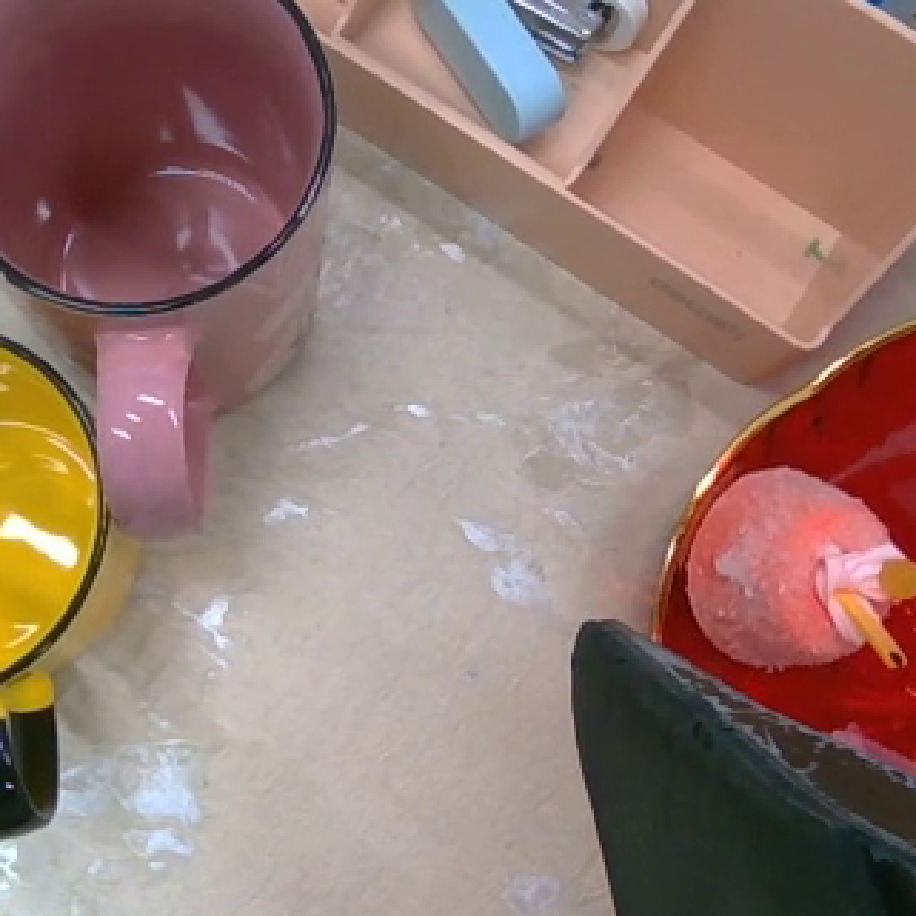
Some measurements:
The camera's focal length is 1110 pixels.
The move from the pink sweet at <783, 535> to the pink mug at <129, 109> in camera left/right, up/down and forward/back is 177 mm to the left, 115 mm up and 1 mm back.
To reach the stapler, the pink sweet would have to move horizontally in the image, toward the left.
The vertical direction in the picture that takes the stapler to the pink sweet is down.
